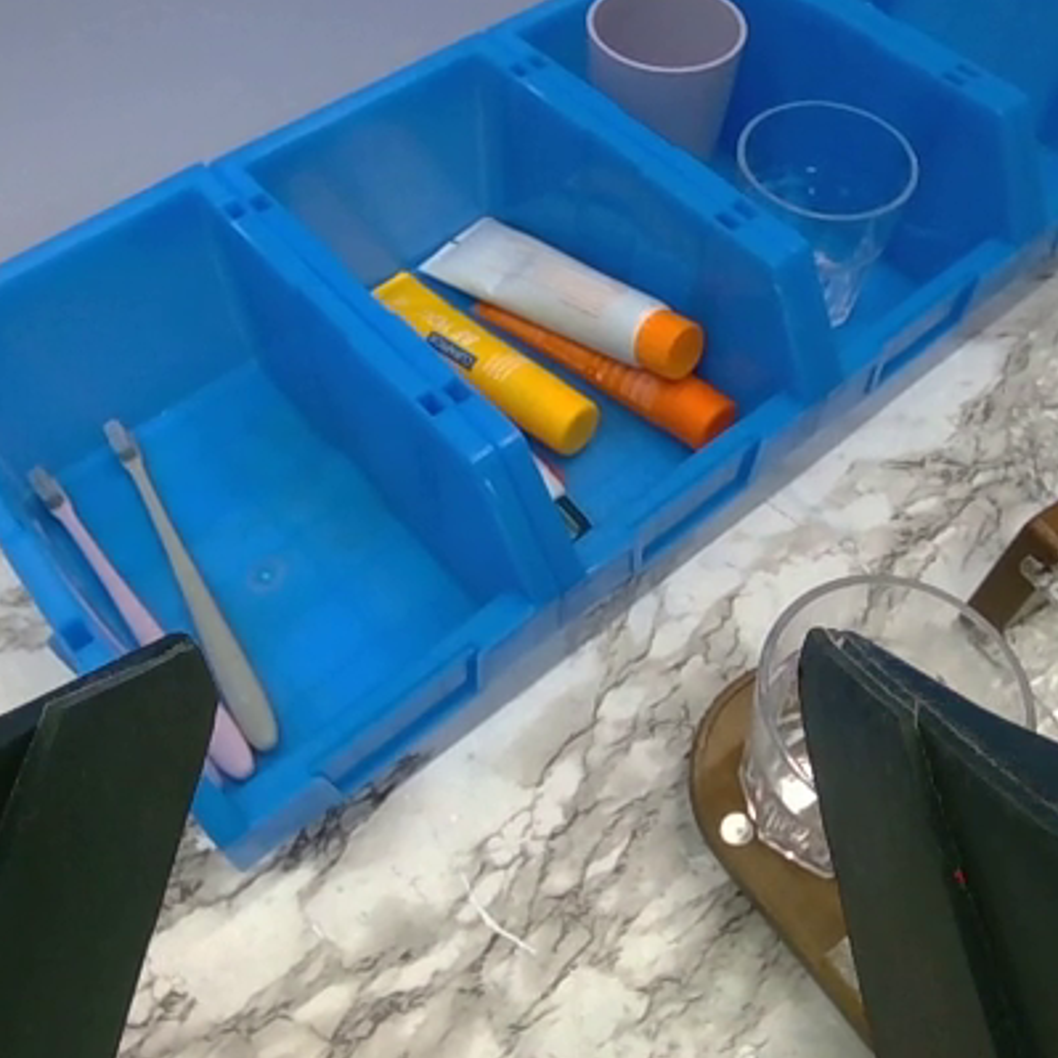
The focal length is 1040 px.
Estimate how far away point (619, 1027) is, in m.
0.37
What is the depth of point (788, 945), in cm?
36.4
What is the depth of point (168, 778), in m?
0.13
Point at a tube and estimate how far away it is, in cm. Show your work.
Position in the image: (494, 261)
Edges: (553, 329), (582, 264)
Size in the image = sqrt((582 - 553)^2 + (329 - 264)^2) = 71 px
True size: about 3.4 cm
Distance from the camera = focal length * true size / size in the image = 1040 * 3.4 / 71 = 49.8 cm
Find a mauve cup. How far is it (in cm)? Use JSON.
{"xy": [664, 33], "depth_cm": 53.9}
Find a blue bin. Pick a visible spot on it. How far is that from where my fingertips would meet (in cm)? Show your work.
Where the fingertips would meet: pixel (502, 655), depth: about 14.9 cm
Blue bin: pixel (340, 505), depth: about 47.8 cm
Ahead = object depth - fingertip depth = 47.8 - 14.9 = 32.9 cm
Right of the fingertips: about -9.0 cm
Down from the fingertips: about -2.8 cm
Total distance = sqrt(ahead^2 + right^2 + down^2) = sqrt(32.9^2 + (-9.0)^2 + (-2.8)^2) = 34.2 cm
